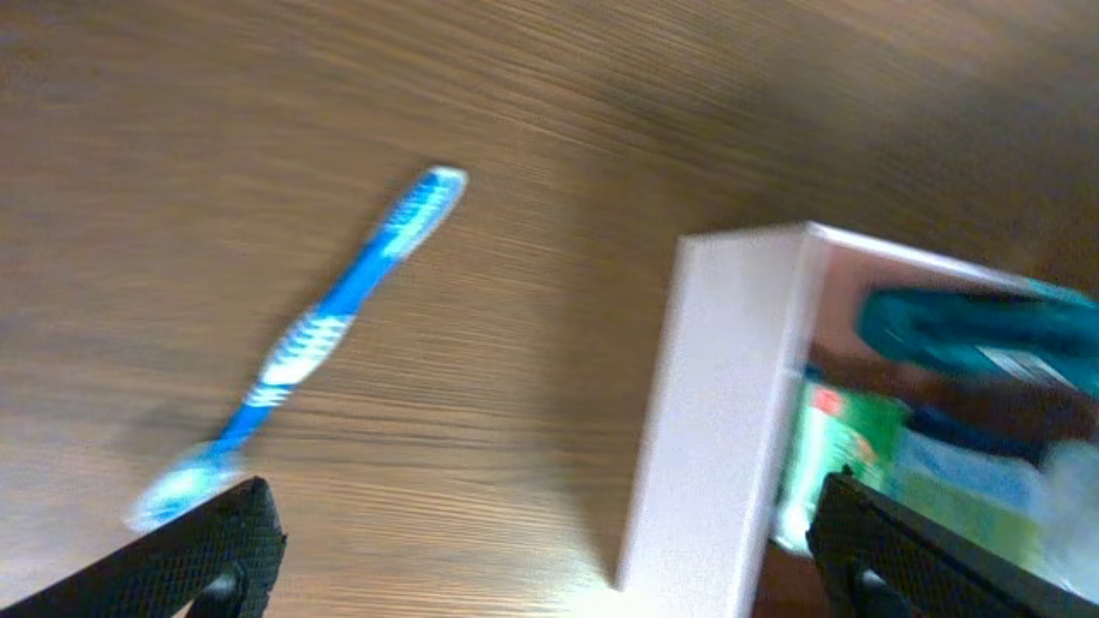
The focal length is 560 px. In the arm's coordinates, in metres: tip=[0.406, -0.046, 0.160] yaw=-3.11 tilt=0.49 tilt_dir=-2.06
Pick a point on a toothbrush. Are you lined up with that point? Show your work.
Toothbrush: pixel (203, 471)
Where the gripper would land: (454, 369)
Gap right in the picture ~ -0.106 m
Gap up in the picture ~ -0.040 m
Picture right, in the arm's axes = (cos(yaw), sin(yaw)) = (cos(-3.11), sin(-3.11)) = (-1.000, -0.032)
Picture up, in the arm's axes = (-sin(yaw), cos(yaw)) = (0.032, -1.000)
Move = gap right * picture right + gap up * picture up = -0.106 * (-1.000, -0.032) + (-0.040) * (0.032, -1.000) = (0.105, 0.043) m
Target = tip + move = (0.406, -0.046) + (0.105, 0.043) = (0.511, -0.003) m
Distance to move = sqrt(0.105**2 + 0.043**2) = 0.113 m
Lined up (within 0.02 m)? 0.113 >= 0.02, so no
